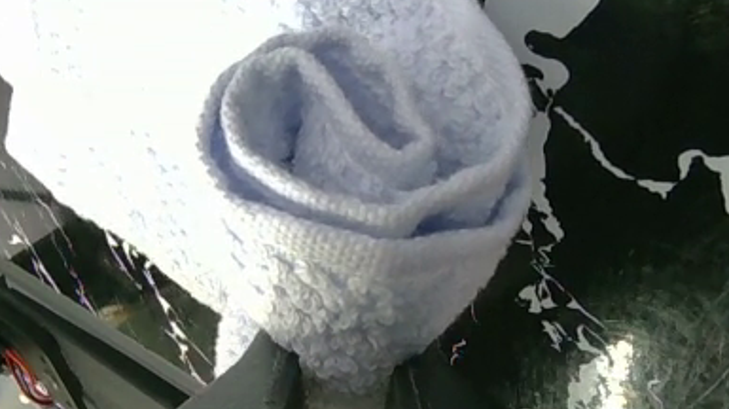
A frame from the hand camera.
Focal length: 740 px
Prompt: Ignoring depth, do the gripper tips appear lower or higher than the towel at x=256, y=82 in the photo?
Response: lower

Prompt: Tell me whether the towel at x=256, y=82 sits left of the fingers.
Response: yes

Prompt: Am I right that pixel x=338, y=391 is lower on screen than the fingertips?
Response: yes

